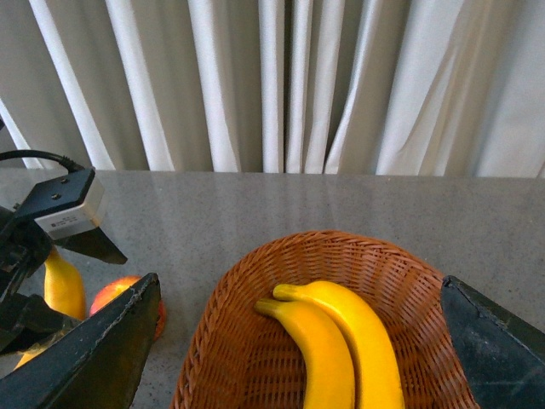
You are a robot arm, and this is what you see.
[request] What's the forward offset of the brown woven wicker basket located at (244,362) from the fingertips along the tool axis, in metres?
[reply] About 0.122 m.
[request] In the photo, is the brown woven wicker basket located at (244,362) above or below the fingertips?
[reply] In the photo, the brown woven wicker basket located at (244,362) is below the fingertips.
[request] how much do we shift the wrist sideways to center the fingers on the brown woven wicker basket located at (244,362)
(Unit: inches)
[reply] Probably 1.3 in left.
